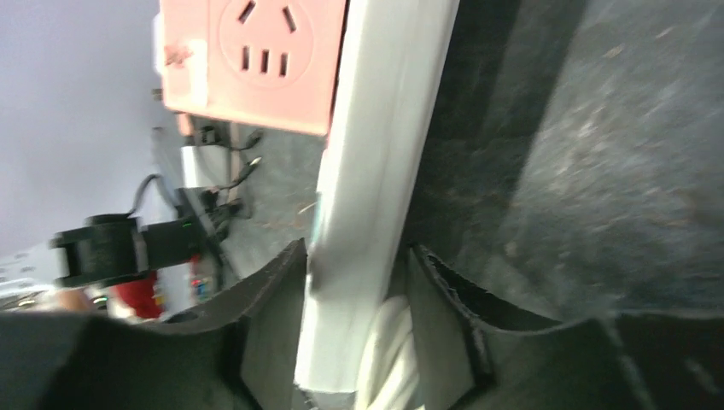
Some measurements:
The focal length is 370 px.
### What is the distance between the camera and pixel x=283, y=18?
11 centimetres or so.

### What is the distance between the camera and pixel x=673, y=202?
10 centimetres or so.

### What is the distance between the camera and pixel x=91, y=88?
62 centimetres or so.

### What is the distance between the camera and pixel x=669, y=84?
10 centimetres or so.

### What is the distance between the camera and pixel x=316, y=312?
14 centimetres or so.

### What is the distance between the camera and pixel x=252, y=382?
7 centimetres or so.

